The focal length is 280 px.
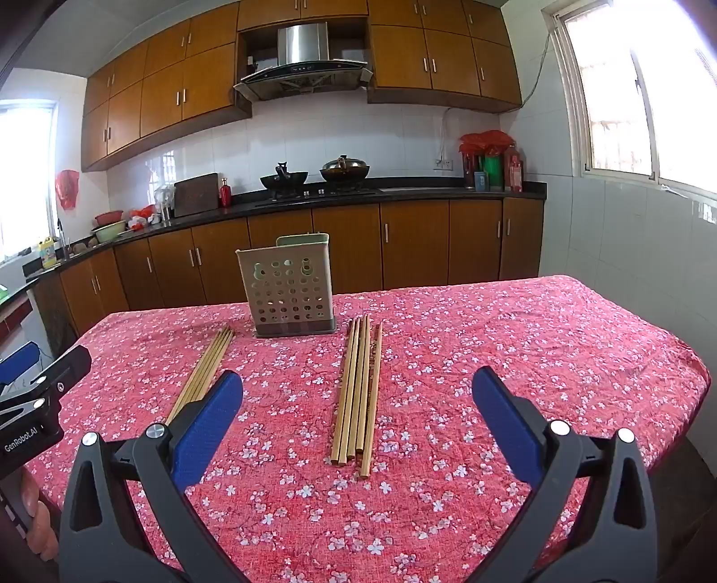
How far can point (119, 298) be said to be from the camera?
1.477 metres

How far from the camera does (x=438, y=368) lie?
1.047ft

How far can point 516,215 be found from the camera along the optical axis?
154.8cm

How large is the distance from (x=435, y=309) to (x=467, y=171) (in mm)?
1839

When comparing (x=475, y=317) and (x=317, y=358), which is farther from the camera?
(x=475, y=317)

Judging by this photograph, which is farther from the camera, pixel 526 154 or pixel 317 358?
pixel 526 154

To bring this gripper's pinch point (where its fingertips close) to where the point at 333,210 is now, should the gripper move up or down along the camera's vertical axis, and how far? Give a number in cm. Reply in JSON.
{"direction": "up", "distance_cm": 48.5}

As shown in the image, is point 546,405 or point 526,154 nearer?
point 546,405

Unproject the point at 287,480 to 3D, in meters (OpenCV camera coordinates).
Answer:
(-0.059, 0.160, 0.190)

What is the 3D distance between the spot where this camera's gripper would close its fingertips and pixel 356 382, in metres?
0.188

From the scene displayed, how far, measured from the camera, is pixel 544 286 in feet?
1.733

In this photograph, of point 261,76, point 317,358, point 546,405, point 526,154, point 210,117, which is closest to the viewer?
point 546,405

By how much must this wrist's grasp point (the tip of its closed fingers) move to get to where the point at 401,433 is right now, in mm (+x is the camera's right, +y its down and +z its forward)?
(40, 98, 107)

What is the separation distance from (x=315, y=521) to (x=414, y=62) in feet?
6.810

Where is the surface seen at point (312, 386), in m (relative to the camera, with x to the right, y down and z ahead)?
(-0.053, 0.110, 0.306)

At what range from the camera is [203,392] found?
0.287 metres

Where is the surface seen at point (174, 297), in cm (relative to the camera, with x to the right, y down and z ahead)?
(-123.7, 4.1, 158.3)

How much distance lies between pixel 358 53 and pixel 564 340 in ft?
7.560

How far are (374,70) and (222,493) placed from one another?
197.8 centimetres

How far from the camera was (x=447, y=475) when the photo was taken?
0.186 metres

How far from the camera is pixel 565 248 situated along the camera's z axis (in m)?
1.385

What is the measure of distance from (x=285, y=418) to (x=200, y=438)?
208mm

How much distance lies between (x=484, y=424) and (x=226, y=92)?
2.032m

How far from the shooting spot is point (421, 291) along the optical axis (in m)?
0.552

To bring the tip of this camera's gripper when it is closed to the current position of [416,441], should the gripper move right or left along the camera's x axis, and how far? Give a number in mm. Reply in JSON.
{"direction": "right", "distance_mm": 53}

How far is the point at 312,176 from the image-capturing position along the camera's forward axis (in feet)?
6.301

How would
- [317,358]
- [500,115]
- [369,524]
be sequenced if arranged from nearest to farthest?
[369,524] → [317,358] → [500,115]
